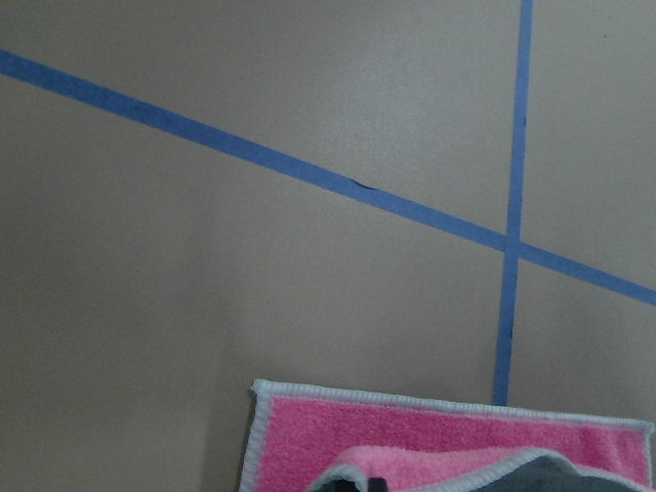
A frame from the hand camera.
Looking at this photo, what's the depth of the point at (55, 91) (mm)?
Approximately 197 mm
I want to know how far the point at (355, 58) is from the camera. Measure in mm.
Approximately 257 mm
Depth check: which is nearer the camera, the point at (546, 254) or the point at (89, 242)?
The point at (89, 242)
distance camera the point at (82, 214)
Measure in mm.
Approximately 192 mm
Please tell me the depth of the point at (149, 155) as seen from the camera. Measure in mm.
Approximately 206 mm
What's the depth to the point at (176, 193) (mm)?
Approximately 207 mm
